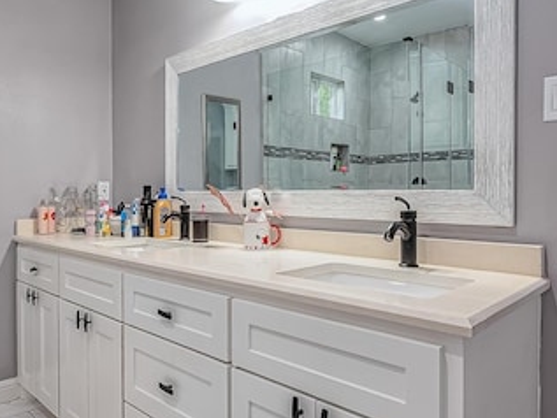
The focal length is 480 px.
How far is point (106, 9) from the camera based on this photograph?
2.80 m

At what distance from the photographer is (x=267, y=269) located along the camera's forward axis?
1.41 meters

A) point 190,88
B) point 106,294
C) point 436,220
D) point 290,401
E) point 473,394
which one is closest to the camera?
point 473,394

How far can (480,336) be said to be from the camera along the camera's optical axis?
0.98 meters

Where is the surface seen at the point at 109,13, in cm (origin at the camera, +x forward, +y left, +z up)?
(282, 104, 121)

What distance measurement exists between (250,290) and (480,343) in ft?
1.77

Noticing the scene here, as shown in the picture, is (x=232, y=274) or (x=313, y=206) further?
(x=313, y=206)

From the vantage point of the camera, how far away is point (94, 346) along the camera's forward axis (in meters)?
1.87

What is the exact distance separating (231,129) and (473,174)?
3.69ft

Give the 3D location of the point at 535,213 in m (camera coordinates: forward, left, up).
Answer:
(1.32, -0.68, 0.00)

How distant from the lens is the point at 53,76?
261 centimetres

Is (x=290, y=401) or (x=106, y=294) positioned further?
(x=106, y=294)

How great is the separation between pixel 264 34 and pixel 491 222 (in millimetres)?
1168

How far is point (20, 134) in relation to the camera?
8.20 feet

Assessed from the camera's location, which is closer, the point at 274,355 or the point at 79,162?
the point at 274,355

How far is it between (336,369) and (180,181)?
5.10 feet

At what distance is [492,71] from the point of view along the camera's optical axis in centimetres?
135

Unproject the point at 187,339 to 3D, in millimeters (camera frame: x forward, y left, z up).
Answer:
(1447, 271, -375)

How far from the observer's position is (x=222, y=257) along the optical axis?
1.67 metres

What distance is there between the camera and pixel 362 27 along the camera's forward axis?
64.8 inches

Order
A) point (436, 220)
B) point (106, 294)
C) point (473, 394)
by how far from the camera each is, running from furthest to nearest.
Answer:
point (106, 294) → point (436, 220) → point (473, 394)

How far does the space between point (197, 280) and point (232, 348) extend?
22cm

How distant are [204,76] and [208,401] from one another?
1476mm
